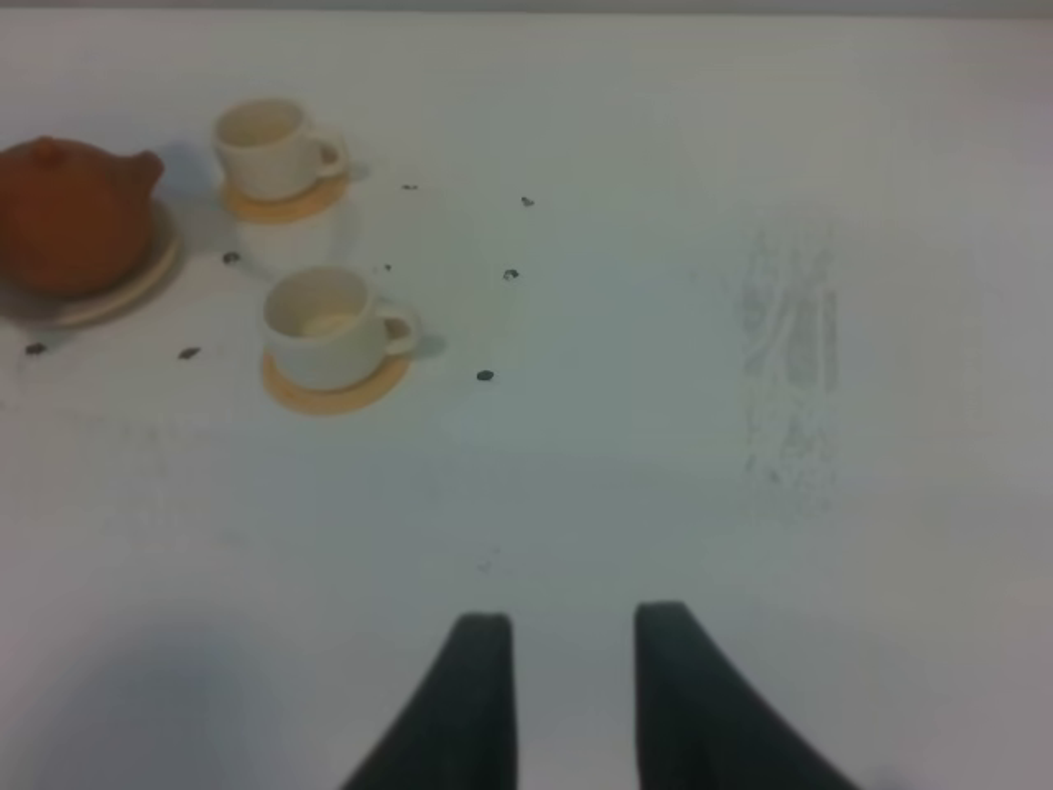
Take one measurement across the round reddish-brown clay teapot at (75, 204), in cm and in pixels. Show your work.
Physical span ≈ 8.0 cm
Edge pixels: (62, 296), (84, 143)
Span in pixels = sqrt((84 - 62)^2 + (296 - 143)^2) = 155 px
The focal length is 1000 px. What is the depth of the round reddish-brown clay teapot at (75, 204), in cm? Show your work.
Depth = focal length * physical span / span in pixels = 1000 * 8.0 / 155 = 51.6 cm
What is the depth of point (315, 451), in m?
0.46
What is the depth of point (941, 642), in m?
0.37
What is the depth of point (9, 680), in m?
0.40
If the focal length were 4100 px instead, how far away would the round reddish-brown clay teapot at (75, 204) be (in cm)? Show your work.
Depth = focal length * physical span / span in pixels = 4100 * 8.0 / 155 = 211.6 cm
